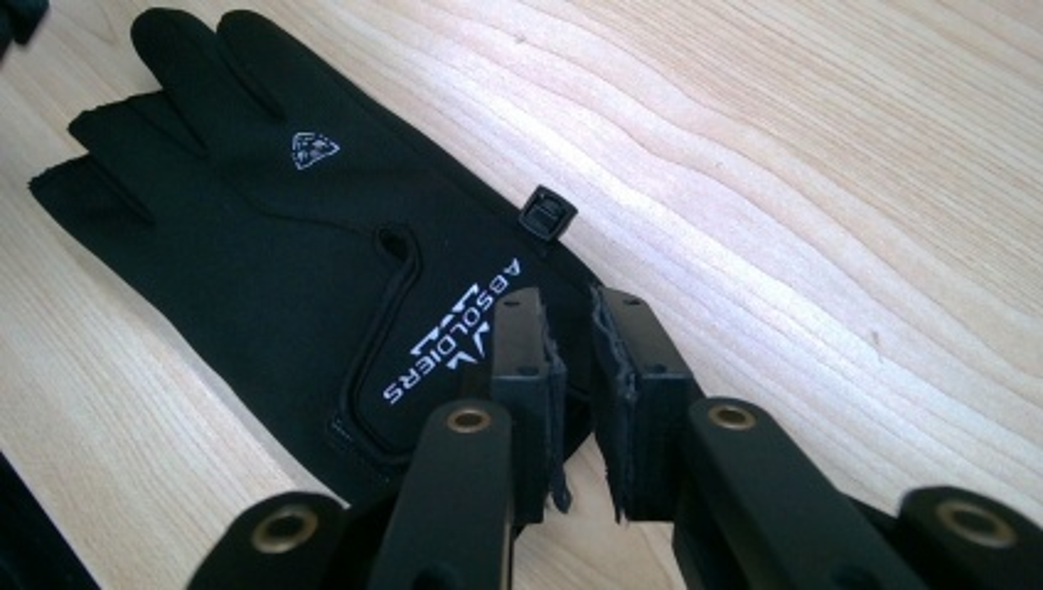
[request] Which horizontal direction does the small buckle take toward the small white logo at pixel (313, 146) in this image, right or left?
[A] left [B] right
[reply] A
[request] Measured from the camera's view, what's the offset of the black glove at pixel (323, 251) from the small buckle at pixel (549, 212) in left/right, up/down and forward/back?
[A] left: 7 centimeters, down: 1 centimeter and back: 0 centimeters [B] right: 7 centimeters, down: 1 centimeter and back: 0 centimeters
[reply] A
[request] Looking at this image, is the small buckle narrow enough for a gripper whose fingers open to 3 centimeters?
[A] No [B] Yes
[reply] B
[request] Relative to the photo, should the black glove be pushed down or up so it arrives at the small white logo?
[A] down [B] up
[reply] B
